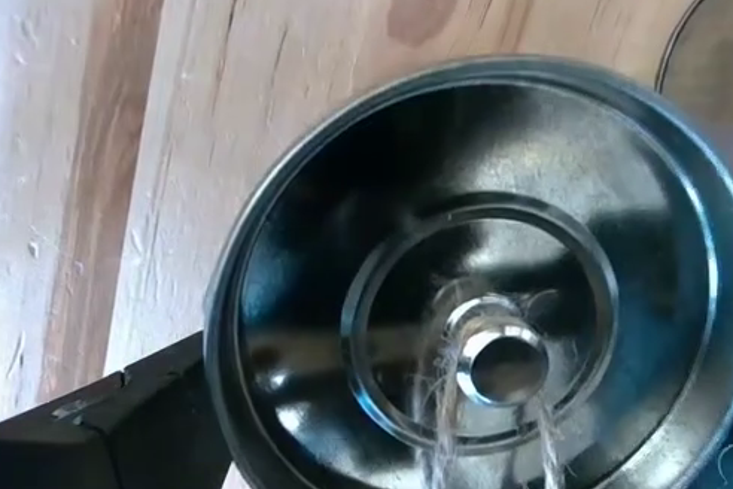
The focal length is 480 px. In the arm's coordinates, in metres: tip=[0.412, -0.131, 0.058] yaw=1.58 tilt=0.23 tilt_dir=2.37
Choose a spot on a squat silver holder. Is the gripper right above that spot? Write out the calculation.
Squat silver holder: at (492, 284)
Spot straight below the gripper: (442, 341)
Offset right in the image: about 0.000 m
Offset up in the image: about 0.020 m
Image right, in the arm's axes = (cos(yaw), sin(yaw)) = (cos(1.58), sin(1.58)) = (-0.009, 1.000)
Image up, in the arm's axes = (-sin(yaw), cos(yaw)) = (-1.000, -0.009)
Move = offset right * image right + offset up * image up = 0.000 * (-0.009, 1.000) + 0.020 * (-1.000, -0.009) = (-0.020, 0.000) m
Target = tip + move = (0.412, -0.131) + (-0.020, 0.000) = (0.392, -0.131) m
Length of the move = sqrt((-0.020)^2 + 0.000^2) = 0.02000 m
Lined up (within 0.02 m)? 0.02000 >= 0.02, so no
